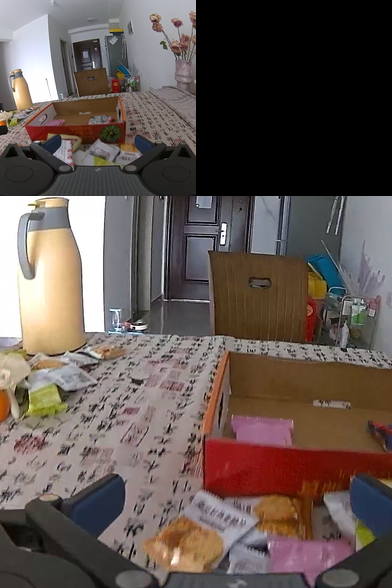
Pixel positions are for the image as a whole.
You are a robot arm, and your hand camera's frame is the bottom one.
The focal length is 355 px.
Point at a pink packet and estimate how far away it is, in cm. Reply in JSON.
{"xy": [262, 429], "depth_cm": 40.1}
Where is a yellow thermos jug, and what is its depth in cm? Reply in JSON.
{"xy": [49, 282], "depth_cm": 57.4}
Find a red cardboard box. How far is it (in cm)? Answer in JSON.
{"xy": [340, 471], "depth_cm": 29.5}
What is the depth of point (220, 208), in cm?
434.3
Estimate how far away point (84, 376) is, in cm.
52.1
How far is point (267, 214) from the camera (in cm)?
434.9
